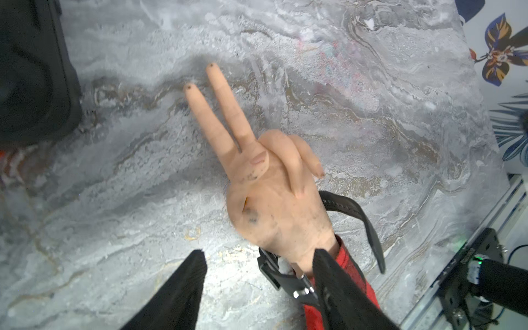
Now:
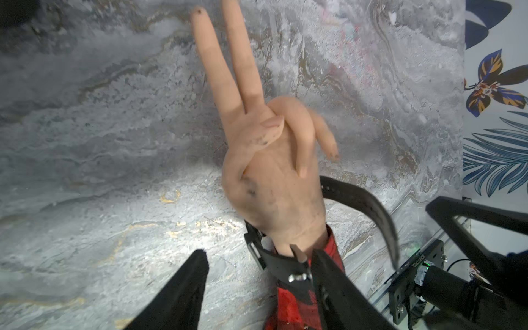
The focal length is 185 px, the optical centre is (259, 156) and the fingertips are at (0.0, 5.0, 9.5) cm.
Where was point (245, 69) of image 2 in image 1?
[233, 117]
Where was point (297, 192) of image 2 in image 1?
[298, 212]
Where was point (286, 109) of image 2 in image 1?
[272, 142]
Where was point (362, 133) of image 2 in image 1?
[364, 137]
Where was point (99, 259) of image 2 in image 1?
[144, 298]
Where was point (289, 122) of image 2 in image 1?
[276, 153]
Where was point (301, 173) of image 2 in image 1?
[296, 194]
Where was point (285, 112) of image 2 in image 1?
[271, 145]
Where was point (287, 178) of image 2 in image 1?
[286, 200]
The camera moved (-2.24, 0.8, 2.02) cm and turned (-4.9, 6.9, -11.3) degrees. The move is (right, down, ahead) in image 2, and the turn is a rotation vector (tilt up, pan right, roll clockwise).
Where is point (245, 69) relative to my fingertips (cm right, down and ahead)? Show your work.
Match in image 1: (233, 117)
Lens distortion: small
Corrected for the turn = (233, 117) rotated by (4.9, -6.9, 11.3) degrees = (219, 92)
Shift in x = 219 - 245 = -26 px
Pixels from centre = 219 - 259 = -40 px
Depth = (focal length × move right - pixels from centre × move ahead) / shift = (185 × (-2.24) - (-40) × 2.02) / (-26) = (-414.4 - (-80.8)) / (-26) = -333.6 / (-26) = 12.8 cm
Right of the camera ≈ -1.0 cm
Down from the camera ≈ -5.6 cm
From the fingertips = (right, down, depth) - fingertips = (-1.0, -5.6, 12.8) - (0.0, 5.0, 9.5) = (-1.0, -10.6, 3.3) cm
Between the fingers? no
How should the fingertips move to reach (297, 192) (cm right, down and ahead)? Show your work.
Match in image 1: (298, 212)
Lens distortion: small
Corrected for the turn = (298, 212) rotated by (4.9, -6.9, 11.3) degrees = (265, 199)
Shift in x = 265 - 297 = -32 px
Pixels from centre = 265 - 259 = 6 px
Depth = (focal length × move right - pixels from centre × move ahead) / shift = (185 × (-2.24) - 6 × 2.02) / (-32) = (-414.4 - 12.12) / (-32) = -426.52 / (-32) = 13.3 cm
Right of the camera = (x - centre x) × depth / focal length = (297 - 259) × 13.3 / 185 = 2.7 cm
Down from the camera = (y - centre y) × depth / focal length = (192 - 156) × 13.3 / 185 = 2.6 cm
From the fingertips = (right, down, depth) - fingertips = (2.7, 2.6, 13.3) - (0.0, 5.0, 9.5) = (2.7, -2.4, 3.8) cm
Between the fingers? no
